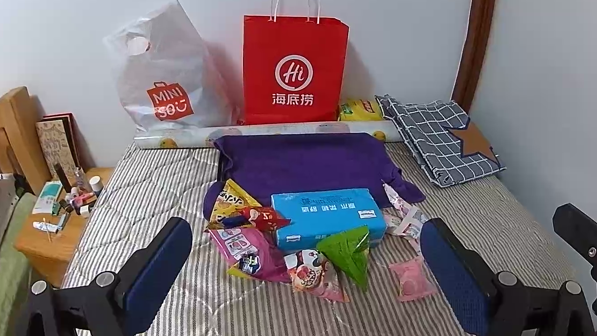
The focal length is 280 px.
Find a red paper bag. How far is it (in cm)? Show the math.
Position in the image: (292, 59)
Endpoints: (243, 61), (344, 61)
Size in pixels = 344 - 243 = 101 px
Actual size ≈ 22.7 cm
Distance = focal length × actual size / size in pixels = 280 × 22.7 / 101 = 62.9 cm
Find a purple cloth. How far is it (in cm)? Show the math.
Position in the image: (312, 162)
Endpoints: (217, 177), (395, 165)
Size in pixels = √((395 - 217)² + (177 - 165)²) = 178 px
Actual size ≈ 34.1 cm
Distance = focal length × actual size / size in pixels = 280 × 34.1 / 178 = 53.6 cm
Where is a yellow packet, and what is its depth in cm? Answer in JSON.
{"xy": [233, 198], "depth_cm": 38.4}
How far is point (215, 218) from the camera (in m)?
0.35
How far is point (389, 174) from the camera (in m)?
0.51
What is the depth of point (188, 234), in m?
0.10
